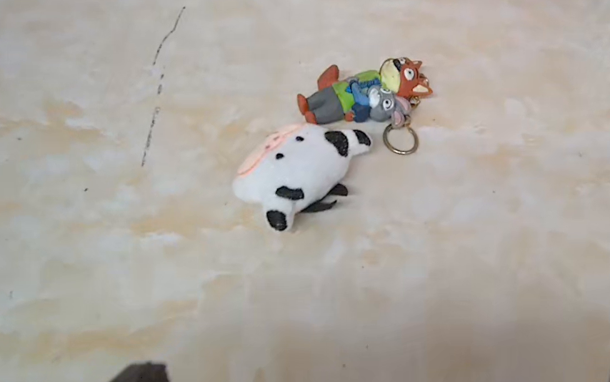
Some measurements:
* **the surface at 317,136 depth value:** 24.5 cm
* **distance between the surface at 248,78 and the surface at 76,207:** 12.4 cm
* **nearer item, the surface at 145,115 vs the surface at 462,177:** The surface at 462,177
